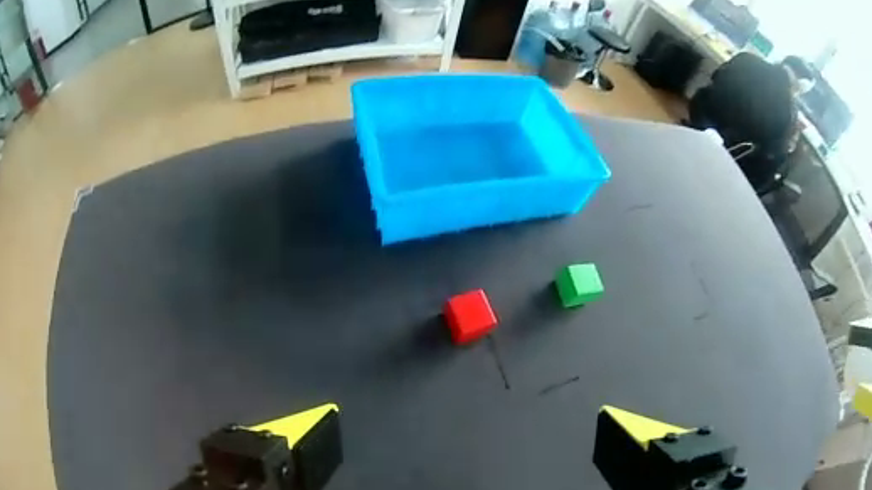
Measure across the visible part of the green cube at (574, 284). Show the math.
Real size ≈ 4.3 cm
Opposite edges: (557, 291), (600, 276)
Size in pixels = sqrt((600 - 557)^2 + (291 - 276)^2) = 46 px
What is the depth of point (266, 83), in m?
1.321
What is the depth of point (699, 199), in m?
0.468
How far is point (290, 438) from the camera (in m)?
0.080
